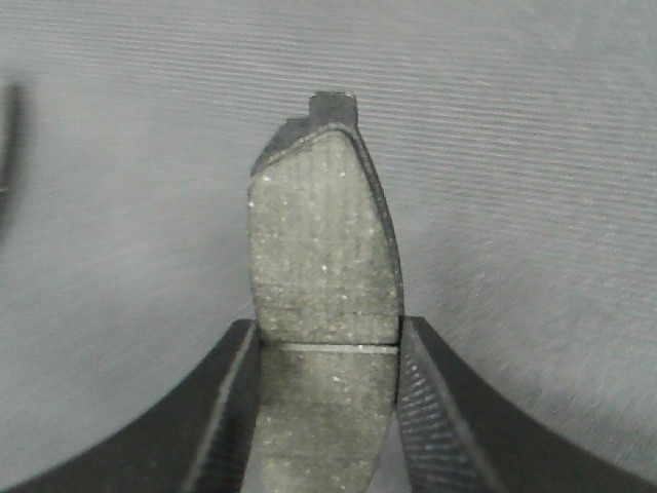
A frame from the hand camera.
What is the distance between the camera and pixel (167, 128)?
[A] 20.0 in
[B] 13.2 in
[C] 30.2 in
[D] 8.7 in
[D]
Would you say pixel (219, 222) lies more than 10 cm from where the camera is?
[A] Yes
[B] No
[A]
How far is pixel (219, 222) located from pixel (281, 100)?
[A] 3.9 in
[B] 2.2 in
[B]
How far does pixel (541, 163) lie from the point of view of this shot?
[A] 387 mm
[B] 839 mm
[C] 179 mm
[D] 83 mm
[C]
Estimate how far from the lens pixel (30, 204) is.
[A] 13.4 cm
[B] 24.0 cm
[B]
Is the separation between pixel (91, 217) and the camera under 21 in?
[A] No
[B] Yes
[B]
